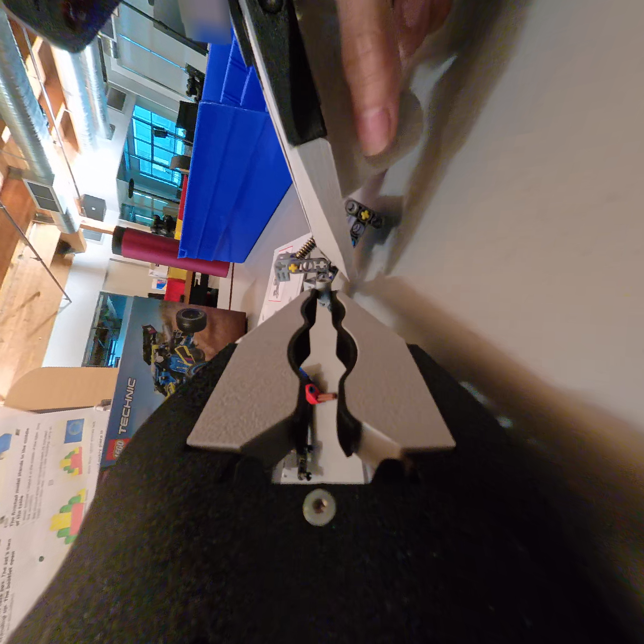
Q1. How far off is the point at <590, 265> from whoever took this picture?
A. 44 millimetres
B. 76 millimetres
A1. B.

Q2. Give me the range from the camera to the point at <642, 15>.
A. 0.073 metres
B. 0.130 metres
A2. A.

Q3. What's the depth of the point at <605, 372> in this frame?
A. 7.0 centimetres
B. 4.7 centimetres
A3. A.

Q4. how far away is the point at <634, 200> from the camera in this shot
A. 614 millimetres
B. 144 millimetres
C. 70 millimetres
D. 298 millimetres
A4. C.

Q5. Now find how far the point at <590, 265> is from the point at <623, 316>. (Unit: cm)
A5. 1.6 centimetres.

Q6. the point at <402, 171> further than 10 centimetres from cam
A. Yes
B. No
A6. A.

